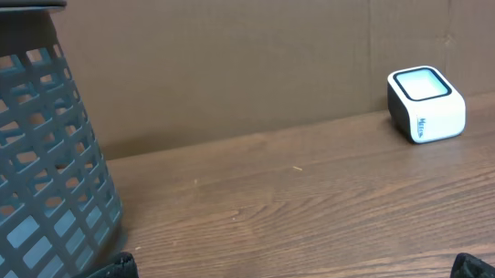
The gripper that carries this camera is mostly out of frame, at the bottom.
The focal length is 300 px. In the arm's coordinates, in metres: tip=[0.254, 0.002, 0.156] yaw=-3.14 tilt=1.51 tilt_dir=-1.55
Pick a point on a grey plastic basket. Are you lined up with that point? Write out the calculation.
Grey plastic basket: pixel (42, 165)
Going straight down, the gripper lands: below the picture
Gap right in the picture ≈ -0.226 m
Gap up in the picture ≈ 0.157 m
Picture right, in the arm's axes = (cos(yaw), sin(yaw)) = (cos(-3.14), sin(-3.14)) = (-1.000, -0.002)
Picture up, in the arm's axes = (-sin(yaw), cos(yaw)) = (0.002, -1.000)
Move = gap right × picture right + gap up × picture up = -0.226 × (-1.000, -0.002) + 0.157 × (0.002, -1.000) = (0.226, -0.157) m
Goal = tip + move = (0.254, 0.002) + (0.226, -0.157) = (0.480, -0.155) m
Distance to move = √(0.226² + (-0.157)²) = 0.275 m
Lined up (within 0.02 m)? 0.275 ≥ 0.02, so no
